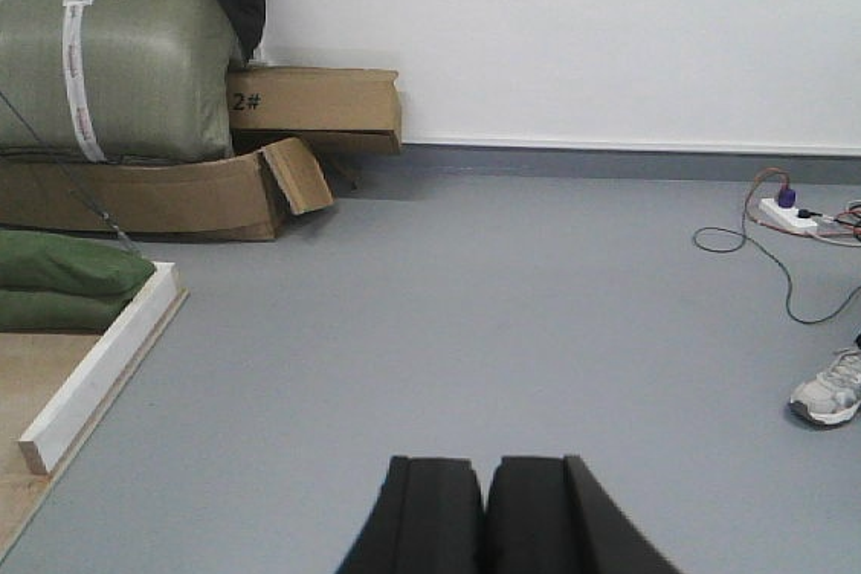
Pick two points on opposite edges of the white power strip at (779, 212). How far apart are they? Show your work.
Real span ≈ 20.7 cm
Endpoints: (759, 202), (816, 231)
Span in the image = sqrt((816 - 759)^2 + (231 - 202)^2) = 64 px
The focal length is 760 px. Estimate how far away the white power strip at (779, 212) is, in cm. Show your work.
Depth = focal length * real span / span in the image = 760 * 20.7 / 64 = 245.8 cm
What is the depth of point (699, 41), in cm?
239.3
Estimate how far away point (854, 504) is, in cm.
137.7
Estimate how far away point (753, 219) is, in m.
2.39
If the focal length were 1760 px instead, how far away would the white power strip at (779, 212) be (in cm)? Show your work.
Depth = focal length * real span / span in the image = 1760 * 20.7 / 64 = 569.2 cm
